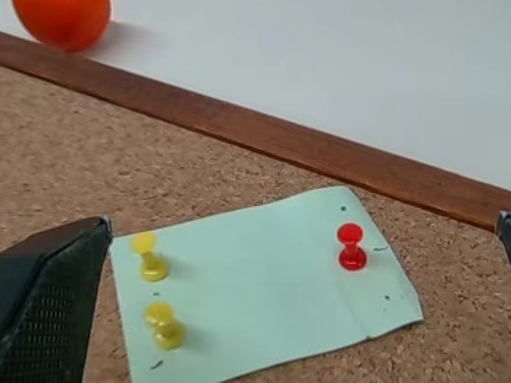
Compute the real length of the green note at x=264, y=292. I need it in cm. Around 7.5 cm
Estimate the camera's range to the green note at x=264, y=292. I need it in cm. Around 14.8 cm
